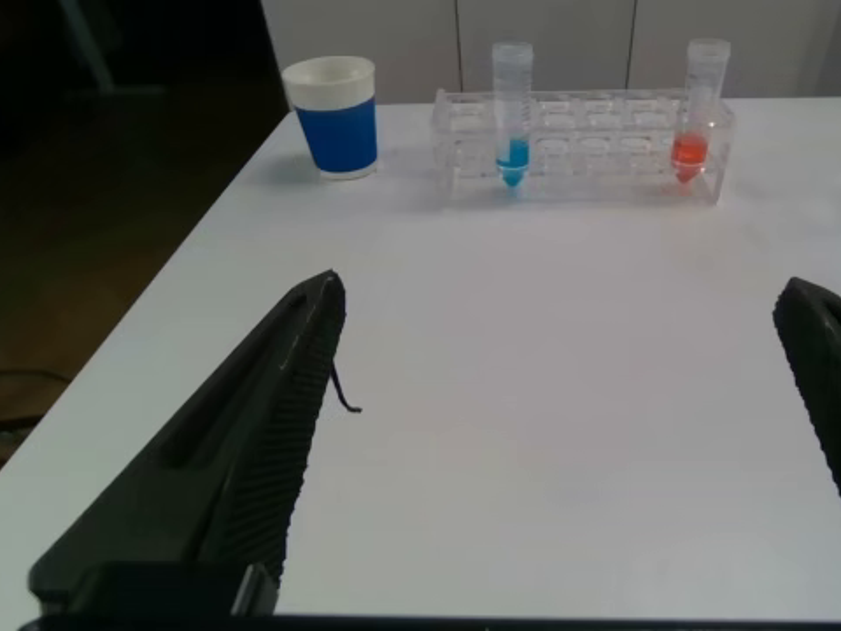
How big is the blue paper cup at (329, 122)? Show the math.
Actual size ≈ 10.7 cm
Edge pixels: (328, 56), (331, 177)
Apparent size = √((331 - 328)² + (177 - 56)²) = 121 px
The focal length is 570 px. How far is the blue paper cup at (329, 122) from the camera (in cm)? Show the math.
Depth = focal length × actual size / apparent size = 570 × 10.7 / 121 = 50.4 cm
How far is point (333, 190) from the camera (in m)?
0.506
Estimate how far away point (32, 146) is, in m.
2.494
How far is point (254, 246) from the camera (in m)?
0.442
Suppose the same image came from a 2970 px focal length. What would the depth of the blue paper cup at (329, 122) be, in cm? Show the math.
Depth = focal length × actual size / apparent size = 2970 × 10.7 / 121 = 262.6 cm
